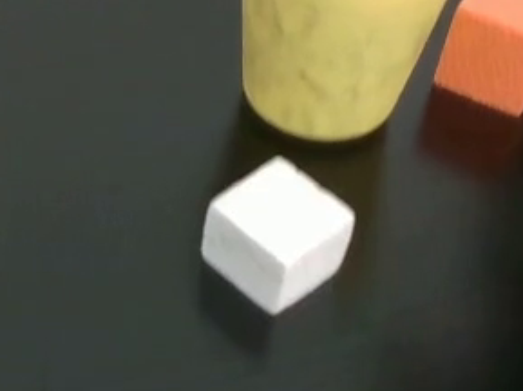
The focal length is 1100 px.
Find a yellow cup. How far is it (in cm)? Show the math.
Pixel: (339, 28)
Endpoints: (242, 6), (430, 33)
Size in the image = sqrt((430 - 242)^2 + (33 - 6)^2) = 190 px
Physical size ≈ 7.0 cm
Depth = focal length * physical size / size in the image = 1100 * 7.0 / 190 = 40.5 cm
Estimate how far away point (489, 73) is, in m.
0.46
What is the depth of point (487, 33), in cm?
45.1
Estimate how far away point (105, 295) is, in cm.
37.9
